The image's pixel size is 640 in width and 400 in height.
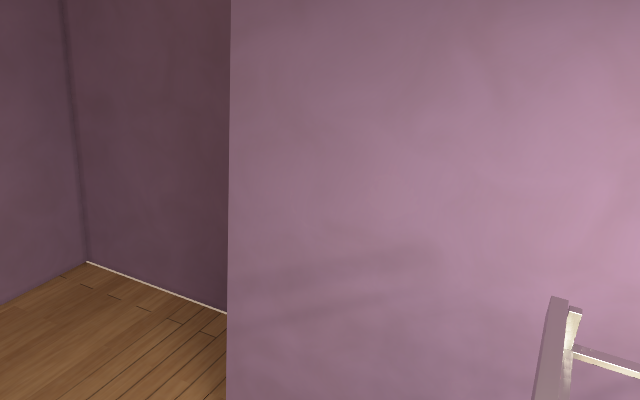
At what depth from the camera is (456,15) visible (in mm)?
1734

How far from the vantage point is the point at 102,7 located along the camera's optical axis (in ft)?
11.680

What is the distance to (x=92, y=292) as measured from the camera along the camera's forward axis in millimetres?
4051

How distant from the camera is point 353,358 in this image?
7.736ft

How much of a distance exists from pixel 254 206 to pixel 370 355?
80.5 cm

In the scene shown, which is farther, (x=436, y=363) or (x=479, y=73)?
(x=436, y=363)

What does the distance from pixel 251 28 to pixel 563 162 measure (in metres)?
1.214

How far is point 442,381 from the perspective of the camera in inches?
86.38

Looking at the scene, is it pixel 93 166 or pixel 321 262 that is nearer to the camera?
pixel 321 262

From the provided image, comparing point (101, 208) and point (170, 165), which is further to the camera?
point (101, 208)

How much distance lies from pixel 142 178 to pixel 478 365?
106.99 inches

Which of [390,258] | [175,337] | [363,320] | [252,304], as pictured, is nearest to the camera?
[390,258]

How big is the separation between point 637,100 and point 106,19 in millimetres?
3193

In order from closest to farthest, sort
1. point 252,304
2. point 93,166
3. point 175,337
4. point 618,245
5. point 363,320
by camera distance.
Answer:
point 618,245
point 363,320
point 252,304
point 175,337
point 93,166

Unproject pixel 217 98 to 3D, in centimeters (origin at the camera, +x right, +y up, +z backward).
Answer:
(-63.8, 63.2, -338.7)

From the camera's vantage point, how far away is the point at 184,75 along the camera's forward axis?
344.3 centimetres

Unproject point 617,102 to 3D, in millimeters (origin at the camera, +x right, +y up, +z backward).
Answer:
(883, 289, -1614)

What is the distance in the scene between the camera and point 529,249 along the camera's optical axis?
1.869 metres

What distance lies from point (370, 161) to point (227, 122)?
1620 mm

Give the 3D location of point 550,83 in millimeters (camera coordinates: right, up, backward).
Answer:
(711, 359, -1677)

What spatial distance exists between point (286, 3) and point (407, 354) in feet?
4.763

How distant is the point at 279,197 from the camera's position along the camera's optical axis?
226.1cm

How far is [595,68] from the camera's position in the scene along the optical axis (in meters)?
1.611
